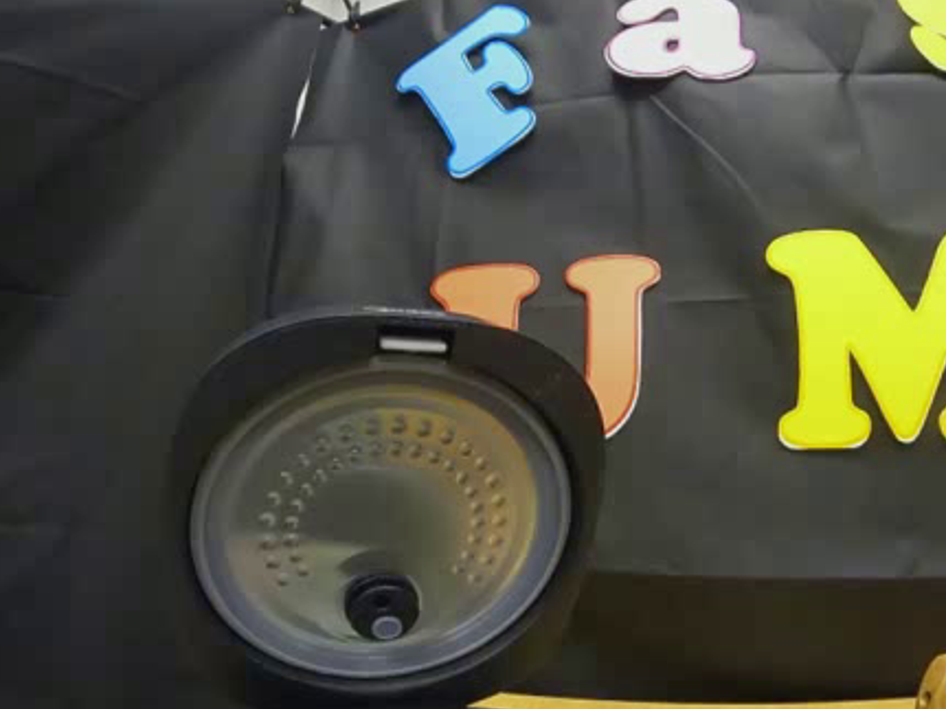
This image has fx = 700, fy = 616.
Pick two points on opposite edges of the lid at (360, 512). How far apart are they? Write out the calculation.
Physical size ≈ 20.4 cm
Opposite edges: (178, 512), (591, 512)
Apparent size = 591 - 178 = 413 px
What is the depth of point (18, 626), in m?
0.764
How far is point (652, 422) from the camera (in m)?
0.786
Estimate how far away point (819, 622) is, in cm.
68.9
